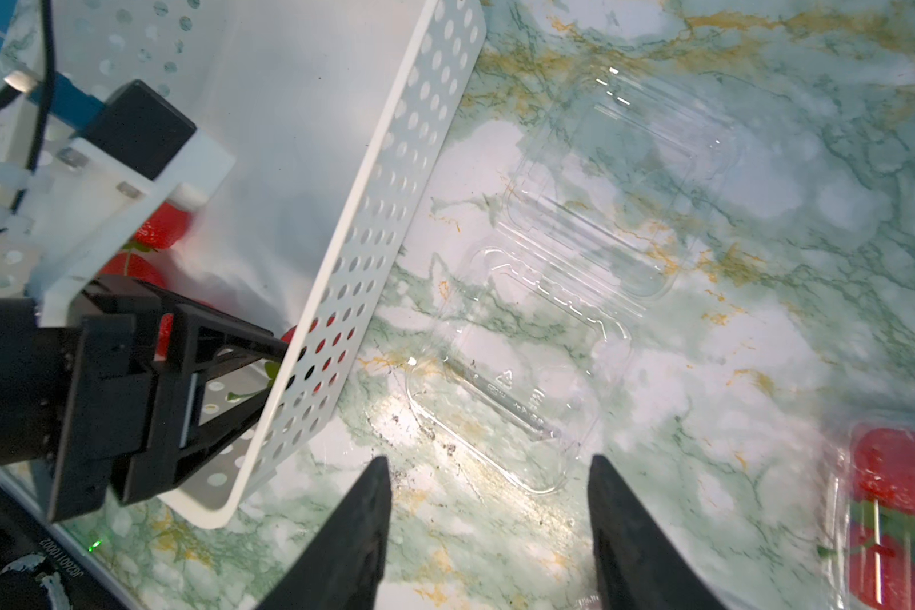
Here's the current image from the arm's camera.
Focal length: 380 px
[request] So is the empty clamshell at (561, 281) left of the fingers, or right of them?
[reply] Right for the empty clamshell at (561, 281).
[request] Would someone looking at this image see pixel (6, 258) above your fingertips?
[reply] Yes.
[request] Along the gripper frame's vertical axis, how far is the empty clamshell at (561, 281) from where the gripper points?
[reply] Go 2.7 cm down.
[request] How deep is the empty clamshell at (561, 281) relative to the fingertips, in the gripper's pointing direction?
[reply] Still 14.1 cm.
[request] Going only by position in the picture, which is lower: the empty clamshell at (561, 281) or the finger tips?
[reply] The finger tips are lower in the picture.
